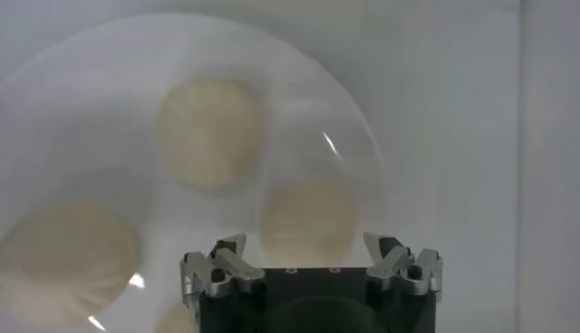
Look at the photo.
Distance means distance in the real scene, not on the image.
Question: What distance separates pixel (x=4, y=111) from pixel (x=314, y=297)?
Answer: I'd say 22.1 cm.

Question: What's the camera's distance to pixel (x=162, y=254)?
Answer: Close to 22.7 cm.

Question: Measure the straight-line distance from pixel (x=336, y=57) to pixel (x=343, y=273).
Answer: About 19.3 cm, straight-line.

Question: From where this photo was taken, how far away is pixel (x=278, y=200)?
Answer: The depth is 25.1 cm.

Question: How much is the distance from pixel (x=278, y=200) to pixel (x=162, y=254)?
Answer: Roughly 9.9 cm.

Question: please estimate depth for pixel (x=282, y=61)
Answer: The camera is 23.4 cm from pixel (x=282, y=61).

